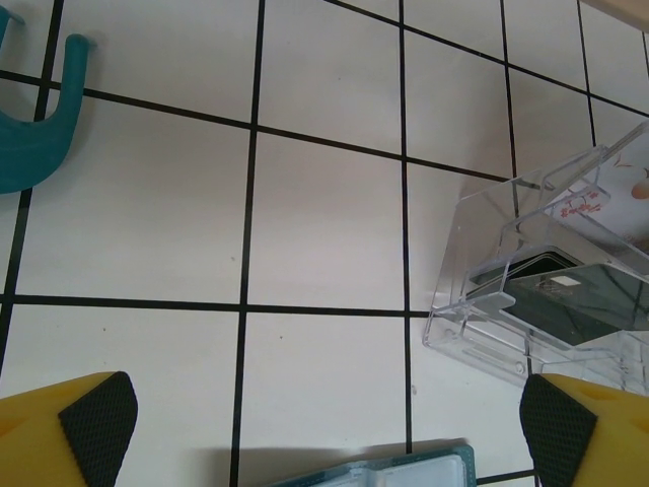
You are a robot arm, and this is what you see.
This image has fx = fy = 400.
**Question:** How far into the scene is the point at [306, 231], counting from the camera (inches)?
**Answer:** 8.9 in

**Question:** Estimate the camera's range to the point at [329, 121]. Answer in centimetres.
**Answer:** 24.3 cm

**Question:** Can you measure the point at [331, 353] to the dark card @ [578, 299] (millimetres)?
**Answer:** 134 mm

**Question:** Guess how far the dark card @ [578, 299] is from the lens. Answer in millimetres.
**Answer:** 208 mm

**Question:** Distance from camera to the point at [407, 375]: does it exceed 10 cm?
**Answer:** yes

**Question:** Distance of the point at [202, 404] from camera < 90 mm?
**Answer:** no

